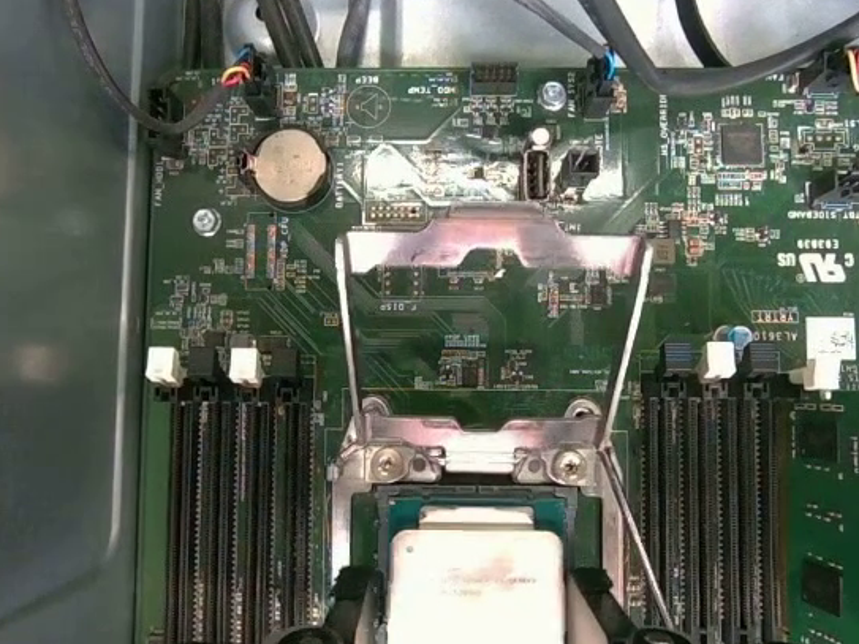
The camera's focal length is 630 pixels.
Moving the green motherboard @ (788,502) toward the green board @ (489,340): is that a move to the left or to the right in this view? left
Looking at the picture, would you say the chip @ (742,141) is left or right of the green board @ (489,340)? right
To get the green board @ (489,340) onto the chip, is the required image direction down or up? up
